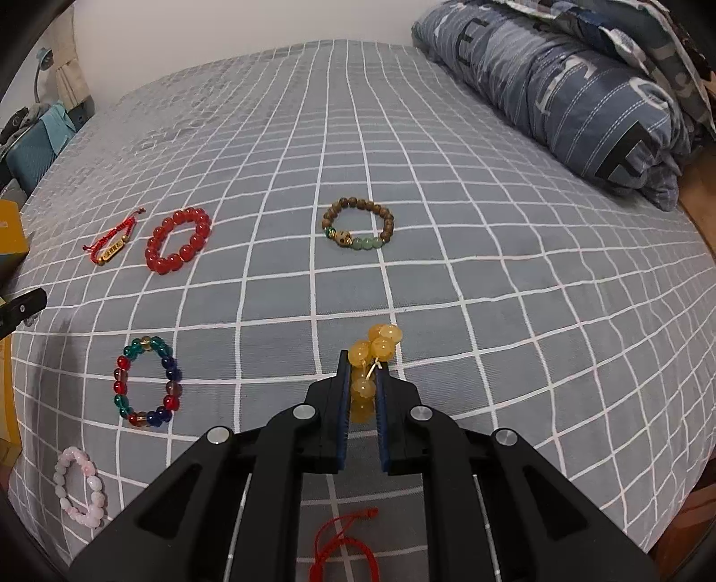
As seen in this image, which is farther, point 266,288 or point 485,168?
point 485,168

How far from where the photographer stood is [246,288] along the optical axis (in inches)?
7.05

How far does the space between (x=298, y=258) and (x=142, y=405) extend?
6.11 inches

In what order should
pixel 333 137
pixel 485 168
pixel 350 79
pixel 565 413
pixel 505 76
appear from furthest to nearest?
pixel 350 79 > pixel 505 76 > pixel 333 137 > pixel 485 168 > pixel 565 413

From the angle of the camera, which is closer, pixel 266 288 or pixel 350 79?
pixel 266 288

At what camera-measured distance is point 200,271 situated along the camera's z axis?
186 millimetres

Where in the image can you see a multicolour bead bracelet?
(145, 381)

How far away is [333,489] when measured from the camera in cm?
11.5

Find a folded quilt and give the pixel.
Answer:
[581, 90]

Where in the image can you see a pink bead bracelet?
[80, 486]

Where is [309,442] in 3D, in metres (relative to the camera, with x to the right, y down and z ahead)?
(-0.015, 0.040, 0.065)

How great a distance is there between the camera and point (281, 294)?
0.582 feet

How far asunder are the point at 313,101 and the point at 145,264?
439 mm

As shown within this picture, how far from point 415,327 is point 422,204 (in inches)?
4.85

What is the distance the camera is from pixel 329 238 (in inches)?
8.22

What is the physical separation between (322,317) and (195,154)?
0.346 meters

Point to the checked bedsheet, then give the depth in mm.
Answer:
(447, 179), 267 mm

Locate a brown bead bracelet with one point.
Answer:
(358, 224)

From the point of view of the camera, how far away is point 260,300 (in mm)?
174

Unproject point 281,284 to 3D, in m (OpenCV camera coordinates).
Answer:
(-0.057, -0.005, 0.182)

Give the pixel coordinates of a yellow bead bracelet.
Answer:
(373,354)

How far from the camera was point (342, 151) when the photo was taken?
11.85 inches

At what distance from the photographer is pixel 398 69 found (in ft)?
1.880
